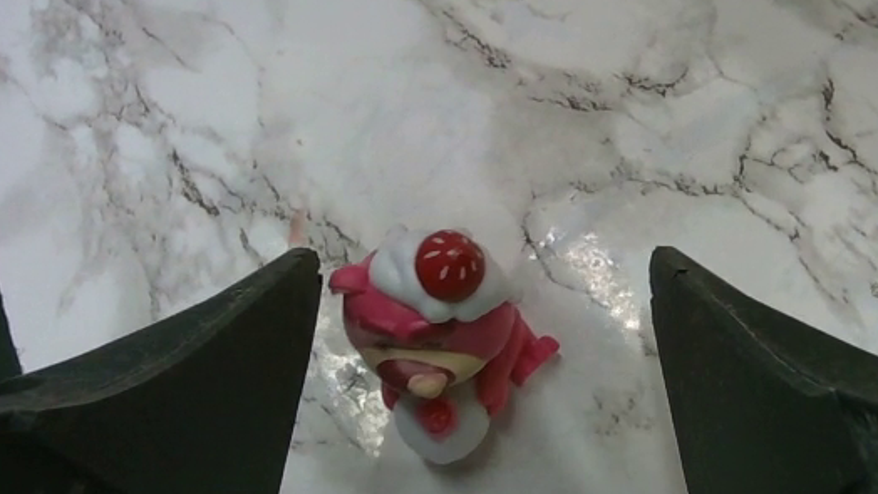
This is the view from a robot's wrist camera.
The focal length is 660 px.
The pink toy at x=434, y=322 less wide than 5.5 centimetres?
yep
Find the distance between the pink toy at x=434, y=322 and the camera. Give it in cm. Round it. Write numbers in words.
twelve centimetres
